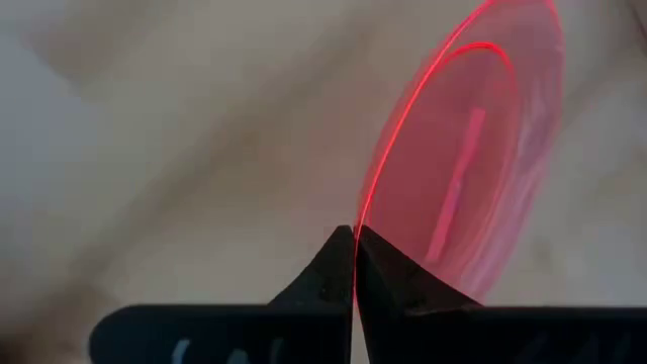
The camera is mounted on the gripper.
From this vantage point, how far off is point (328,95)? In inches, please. Roughly 7.2 inches.
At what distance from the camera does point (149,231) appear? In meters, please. Roughly 0.167 meters.
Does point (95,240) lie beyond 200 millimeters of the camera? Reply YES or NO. NO.
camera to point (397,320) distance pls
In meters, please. Roughly 0.060 meters.
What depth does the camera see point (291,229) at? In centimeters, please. Roughly 18.9 centimeters.
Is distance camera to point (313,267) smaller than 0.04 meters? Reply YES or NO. NO.
